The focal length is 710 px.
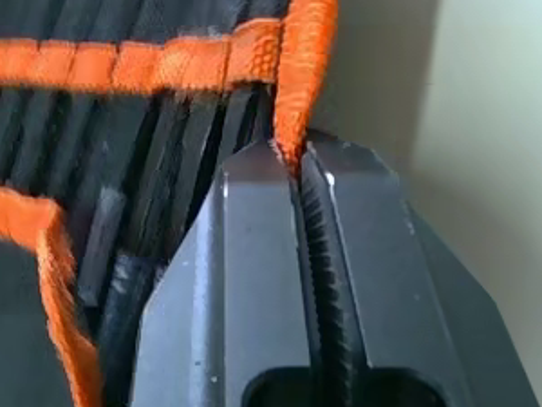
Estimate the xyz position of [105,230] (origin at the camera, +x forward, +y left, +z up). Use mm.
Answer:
(121, 28, -5)

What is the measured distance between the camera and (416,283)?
67 millimetres

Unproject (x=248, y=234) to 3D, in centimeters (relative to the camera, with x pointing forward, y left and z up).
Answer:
(7.0, 0.2, -0.3)

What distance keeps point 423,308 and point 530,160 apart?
0.046 meters

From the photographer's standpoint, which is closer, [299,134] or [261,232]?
[261,232]

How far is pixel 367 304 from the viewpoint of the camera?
6.5 cm

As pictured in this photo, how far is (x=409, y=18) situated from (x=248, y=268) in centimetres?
6.8

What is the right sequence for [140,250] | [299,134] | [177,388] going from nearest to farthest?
1. [177,388]
2. [299,134]
3. [140,250]

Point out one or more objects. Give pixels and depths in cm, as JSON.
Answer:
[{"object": "orange edging", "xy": [318, 22], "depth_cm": 9.3}]

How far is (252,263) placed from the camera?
6.7 centimetres

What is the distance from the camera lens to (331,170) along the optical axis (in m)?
0.077

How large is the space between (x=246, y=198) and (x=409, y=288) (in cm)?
1.8

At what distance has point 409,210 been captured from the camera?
73mm

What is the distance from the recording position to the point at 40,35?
15.3cm

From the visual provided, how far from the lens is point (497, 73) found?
107mm

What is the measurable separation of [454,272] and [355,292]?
0.010 m

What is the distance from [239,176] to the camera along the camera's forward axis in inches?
3.03

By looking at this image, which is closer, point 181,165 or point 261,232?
point 261,232
